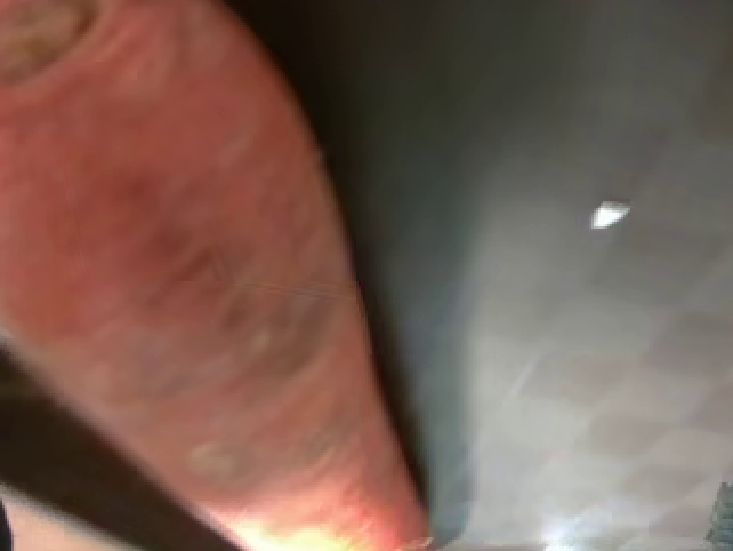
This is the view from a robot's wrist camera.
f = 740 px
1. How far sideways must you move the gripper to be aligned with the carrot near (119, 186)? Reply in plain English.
It's 1.5 cm left.
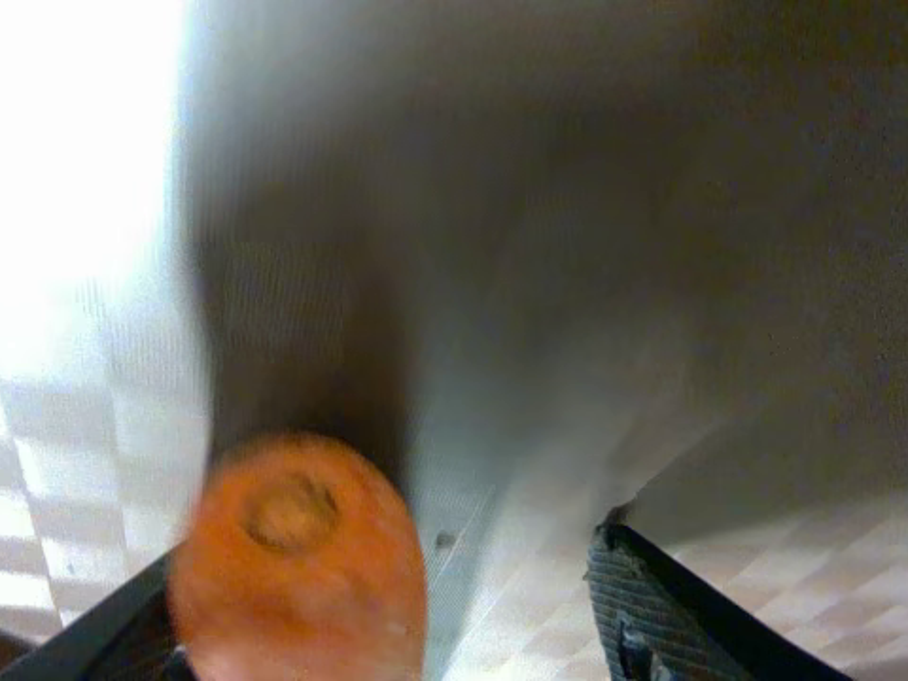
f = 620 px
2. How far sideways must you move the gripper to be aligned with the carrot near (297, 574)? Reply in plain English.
It's 1.1 cm left.
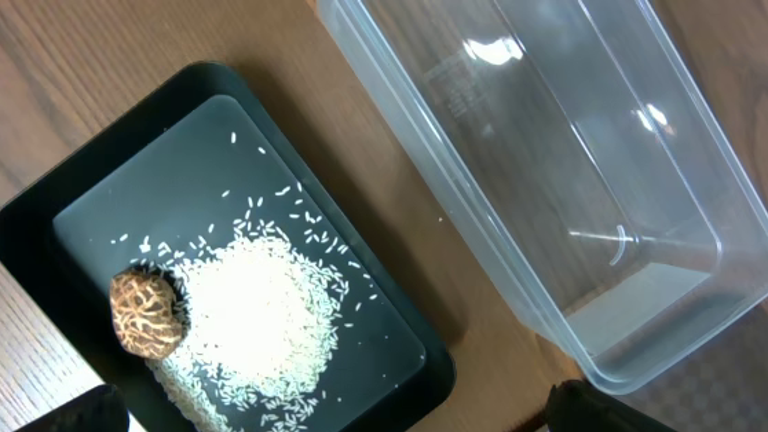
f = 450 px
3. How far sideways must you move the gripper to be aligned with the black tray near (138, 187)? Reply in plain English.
It's 14.1 cm left.
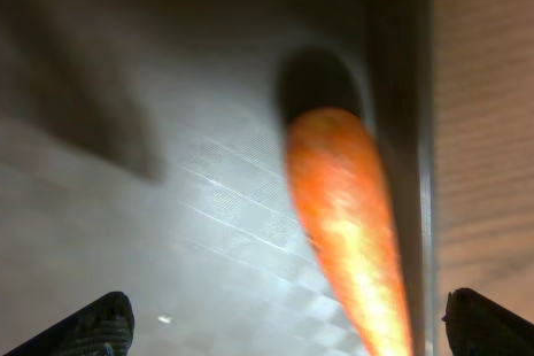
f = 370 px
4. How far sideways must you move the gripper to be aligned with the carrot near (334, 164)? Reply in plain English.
It's 1.3 cm right.
